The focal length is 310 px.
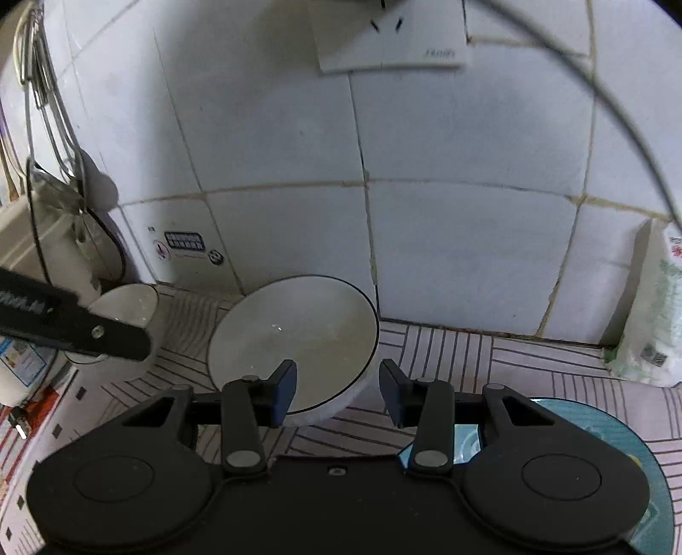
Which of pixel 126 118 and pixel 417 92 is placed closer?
pixel 417 92

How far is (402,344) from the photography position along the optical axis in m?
0.25

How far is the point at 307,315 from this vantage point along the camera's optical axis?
0.24 meters

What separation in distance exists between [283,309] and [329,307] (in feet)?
0.12

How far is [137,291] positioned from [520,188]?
35.2 cm

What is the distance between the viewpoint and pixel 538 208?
16.6cm

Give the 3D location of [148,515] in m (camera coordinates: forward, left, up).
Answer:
(0.036, 0.031, -0.036)

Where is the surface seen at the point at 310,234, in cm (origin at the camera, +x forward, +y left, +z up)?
(24.7, 2.1, 4.8)

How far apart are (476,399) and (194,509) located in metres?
0.08

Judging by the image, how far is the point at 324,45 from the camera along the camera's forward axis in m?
0.14

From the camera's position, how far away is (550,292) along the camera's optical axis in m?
0.20

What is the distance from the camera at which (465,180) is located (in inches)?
6.91

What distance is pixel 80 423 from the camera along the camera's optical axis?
226mm

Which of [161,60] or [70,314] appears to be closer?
[70,314]

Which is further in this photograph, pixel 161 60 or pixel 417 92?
pixel 161 60

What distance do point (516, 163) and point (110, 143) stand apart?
0.37 metres

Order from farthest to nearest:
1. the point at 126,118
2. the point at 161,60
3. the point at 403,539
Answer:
1. the point at 126,118
2. the point at 161,60
3. the point at 403,539

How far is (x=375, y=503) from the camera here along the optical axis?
0.05 meters

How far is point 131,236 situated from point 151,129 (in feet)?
0.56

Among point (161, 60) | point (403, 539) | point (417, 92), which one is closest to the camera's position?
point (403, 539)

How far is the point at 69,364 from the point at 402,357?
15.42 inches

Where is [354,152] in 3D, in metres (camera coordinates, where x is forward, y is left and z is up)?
(0.189, -0.011, 0.091)

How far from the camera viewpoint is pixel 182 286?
364mm
